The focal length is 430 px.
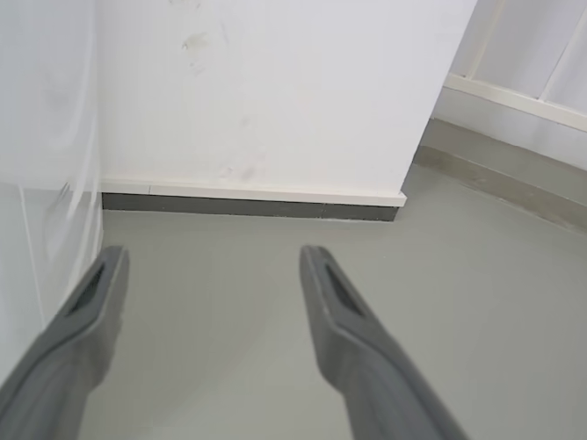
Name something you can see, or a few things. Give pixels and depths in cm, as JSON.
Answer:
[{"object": "white wall", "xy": [262, 54], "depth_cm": 83.8}]

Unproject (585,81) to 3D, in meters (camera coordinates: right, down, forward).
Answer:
(0.803, -0.386, 1.371)

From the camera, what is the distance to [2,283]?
270 mm

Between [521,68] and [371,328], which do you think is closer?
[371,328]

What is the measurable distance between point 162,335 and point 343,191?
55.2cm

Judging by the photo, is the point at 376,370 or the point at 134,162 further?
the point at 134,162

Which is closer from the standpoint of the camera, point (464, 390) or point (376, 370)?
point (376, 370)

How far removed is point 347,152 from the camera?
1.002 metres

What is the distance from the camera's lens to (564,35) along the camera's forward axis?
134.9 centimetres

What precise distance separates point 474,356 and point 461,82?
1007 mm

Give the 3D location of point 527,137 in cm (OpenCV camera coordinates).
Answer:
(73.4, -26.3, 154.7)

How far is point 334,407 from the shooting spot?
0.645m

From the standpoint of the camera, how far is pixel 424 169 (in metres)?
1.424

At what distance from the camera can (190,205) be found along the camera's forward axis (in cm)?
98.0

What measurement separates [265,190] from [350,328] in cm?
91.6

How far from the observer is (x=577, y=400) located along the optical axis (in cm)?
76.2

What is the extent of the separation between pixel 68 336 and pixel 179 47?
815 mm

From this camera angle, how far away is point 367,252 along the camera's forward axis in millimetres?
995
